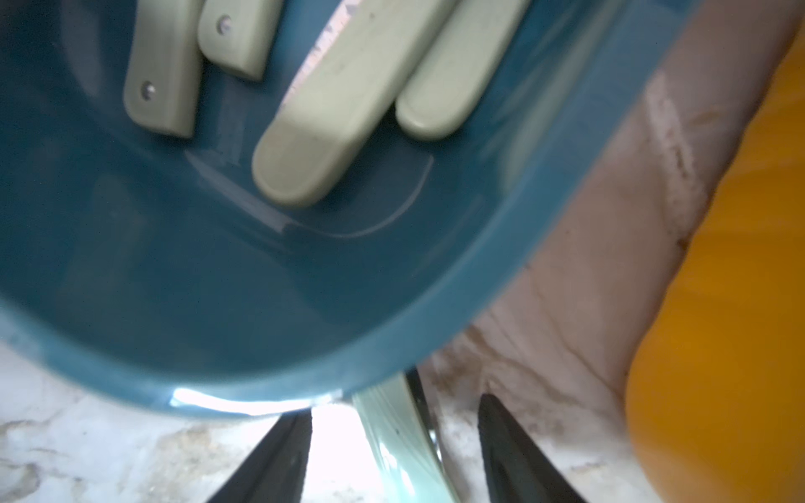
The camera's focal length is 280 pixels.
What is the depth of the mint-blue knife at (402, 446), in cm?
9.9
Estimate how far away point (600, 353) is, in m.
0.093
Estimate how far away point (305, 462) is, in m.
0.091
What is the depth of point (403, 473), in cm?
10.1
